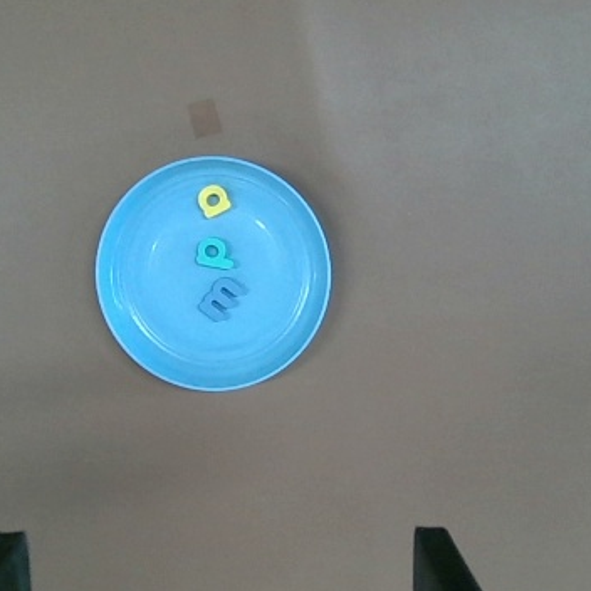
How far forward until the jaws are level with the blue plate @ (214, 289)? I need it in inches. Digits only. 15.9
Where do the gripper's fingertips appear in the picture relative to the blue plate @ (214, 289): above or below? below
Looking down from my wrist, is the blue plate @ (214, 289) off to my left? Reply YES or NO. YES
